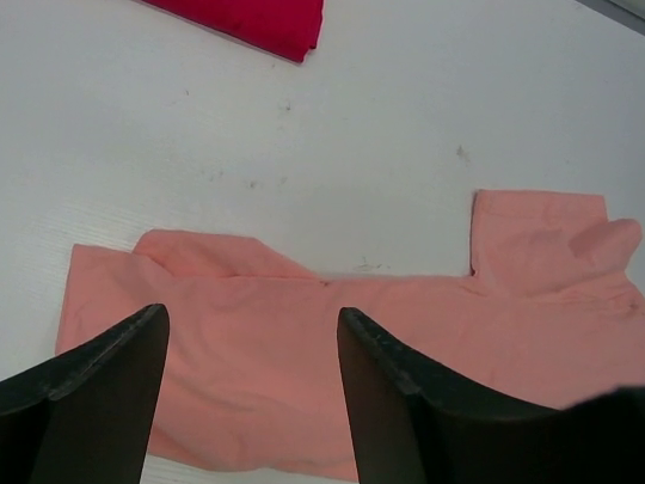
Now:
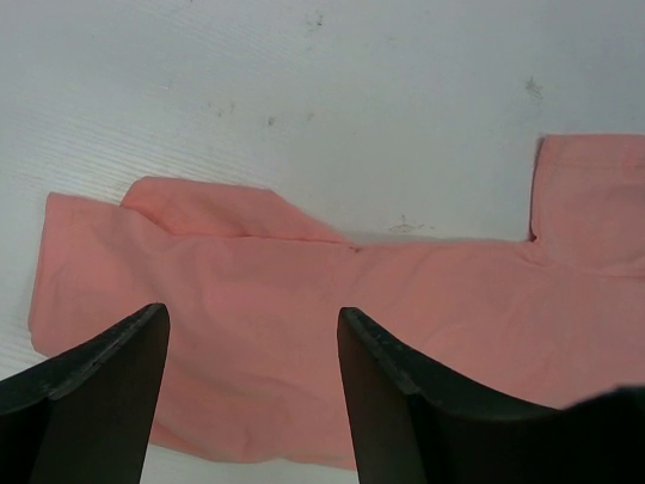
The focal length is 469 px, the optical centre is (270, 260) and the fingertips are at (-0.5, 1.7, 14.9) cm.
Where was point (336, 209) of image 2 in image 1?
[308, 252]
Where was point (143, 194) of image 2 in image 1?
[151, 243]
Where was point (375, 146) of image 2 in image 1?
[337, 202]
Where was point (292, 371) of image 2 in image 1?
[277, 387]
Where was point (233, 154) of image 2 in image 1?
[223, 211]
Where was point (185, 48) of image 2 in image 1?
[183, 129]
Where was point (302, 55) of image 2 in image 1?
[276, 133]
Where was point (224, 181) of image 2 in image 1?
[216, 232]
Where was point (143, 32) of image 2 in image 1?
[149, 118]
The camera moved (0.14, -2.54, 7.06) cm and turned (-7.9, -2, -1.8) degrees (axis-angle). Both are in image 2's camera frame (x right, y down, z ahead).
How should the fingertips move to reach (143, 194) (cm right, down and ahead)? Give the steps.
Same point in image 1: (151, 243)
Lens distortion: small
Corrected for the turn = (151, 243) rotated by (7.9, 2, 1.8) degrees = (168, 174)
Disparity in x = 168 - 143 = 25 px
Pixels from centre = 168 - 270 = -102 px
Depth = (focal length * move right - pixels from centre * move ahead) / disparity = (469 * 0.14 - (-102) * 7.06) / 25 = (65.66 - (-720.12)) / 25 = 785.78 / 25 = 31.4 cm
Right of the camera = (x - centre x) * depth / focal length = (143 - 270) * 31.4 / 469 = -8.5 cm
Down from the camera = (y - centre y) * depth / focal length = (194 - 260) * 31.4 / 469 = -4.4 cm
Offset = (right, down, depth) - fingertips = (-8.5, -4.4, 31.4) - (-0.5, 1.7, 14.9) = (-8.0, -6.1, 16.5) cm
Between the fingers? no
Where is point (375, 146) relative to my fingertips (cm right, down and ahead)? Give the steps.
Same point in image 1: (337, 202)
Lens distortion: small
Corrected for the turn = (337, 202) rotated by (7.9, 2, 1.8) degrees = (359, 137)
Disparity in x = 359 - 375 = -16 px
Pixels from centre = 359 - 270 = 89 px
Depth = (focal length * move right - pixels from centre * move ahead) / disparity = (469 * 0.14 - 89 * 7.06) / (-16) = (65.66 - 628.34) / (-16) = -562.68 / (-16) = 35.2 cm
Right of the camera = (x - centre x) * depth / focal length = (375 - 270) * 35.2 / 469 = 7.9 cm
Down from the camera = (y - centre y) * depth / focal length = (146 - 260) * 35.2 / 469 = -8.6 cm
Offset = (right, down, depth) - fingertips = (7.9, -8.6, 35.2) - (-0.5, 1.7, 14.9) = (8.4, -10.3, 20.3) cm
Between the fingers? no
